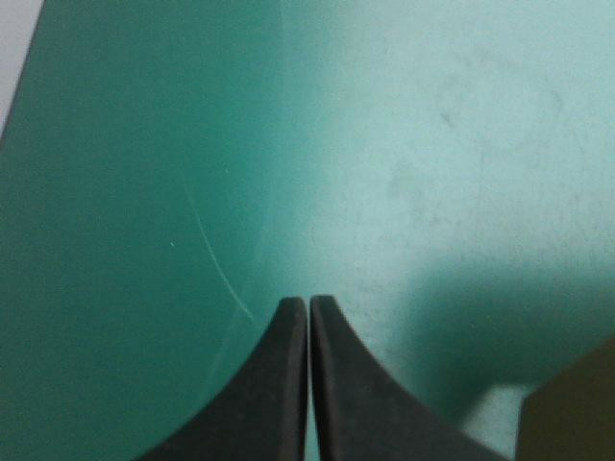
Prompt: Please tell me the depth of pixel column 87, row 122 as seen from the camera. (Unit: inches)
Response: 13.6 in.

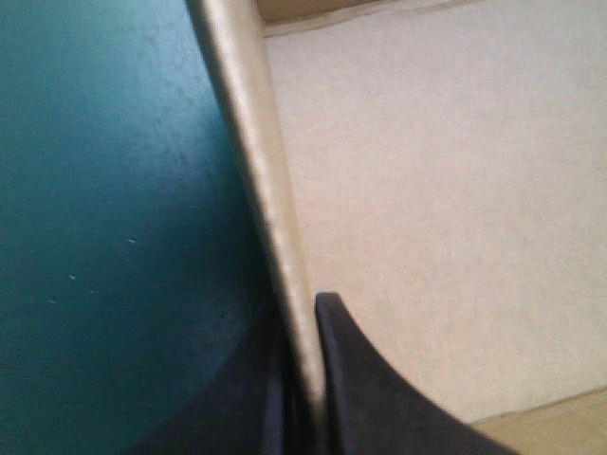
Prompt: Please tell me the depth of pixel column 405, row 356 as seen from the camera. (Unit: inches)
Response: 8.4 in.

